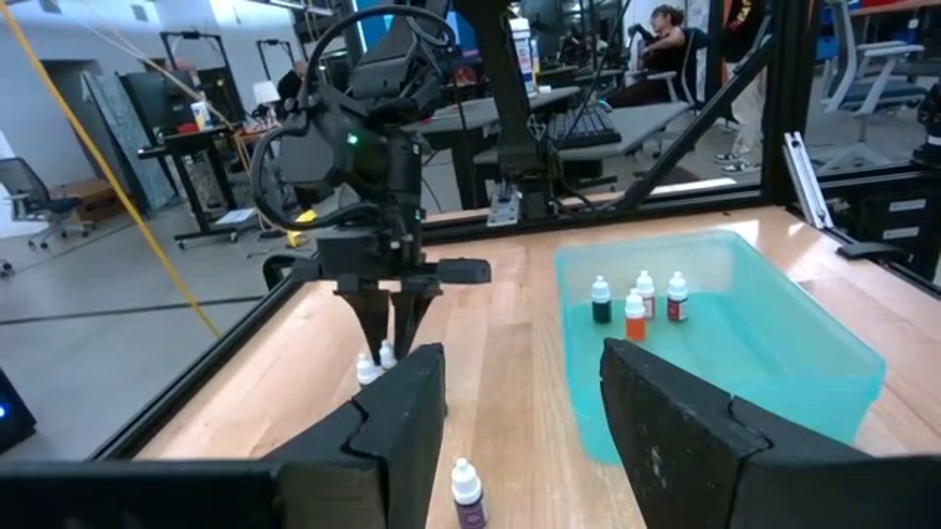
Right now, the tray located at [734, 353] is 37.1 cm from the gripper tips.
